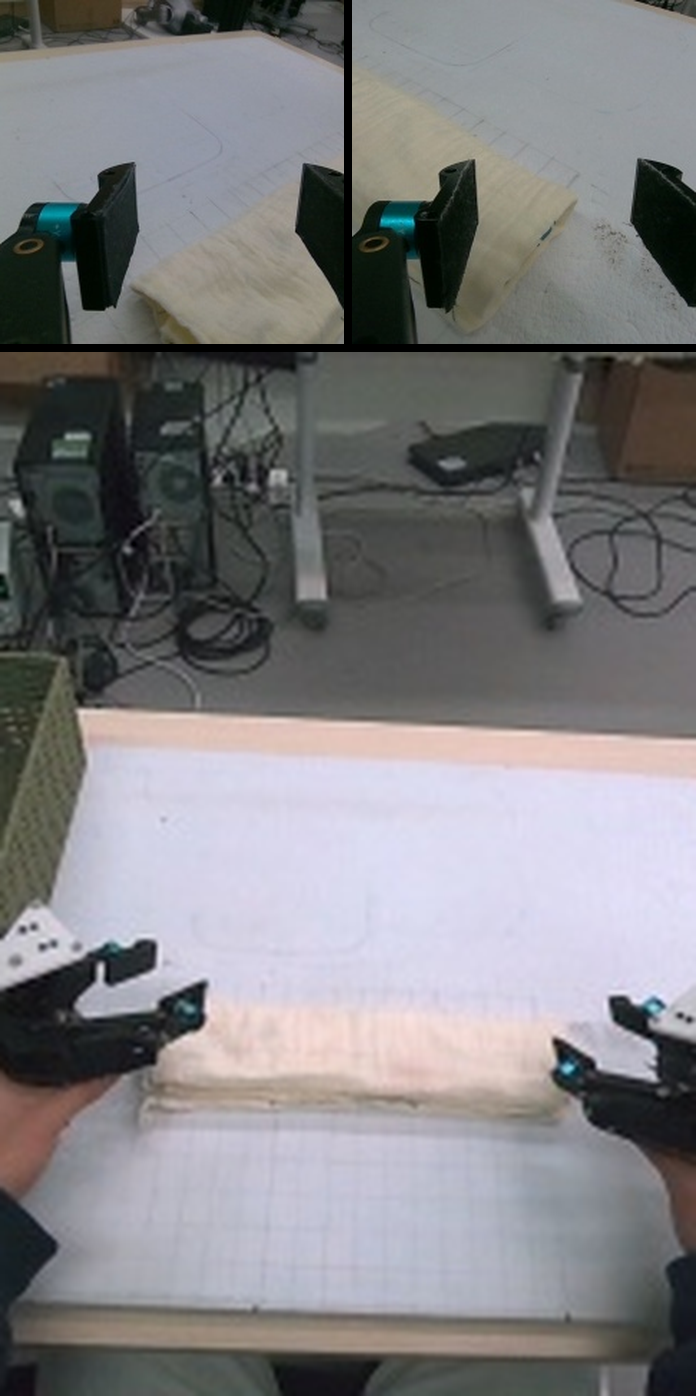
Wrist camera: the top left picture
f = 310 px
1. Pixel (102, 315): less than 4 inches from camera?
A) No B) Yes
A
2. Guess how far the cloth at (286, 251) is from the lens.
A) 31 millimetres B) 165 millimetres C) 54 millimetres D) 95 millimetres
B
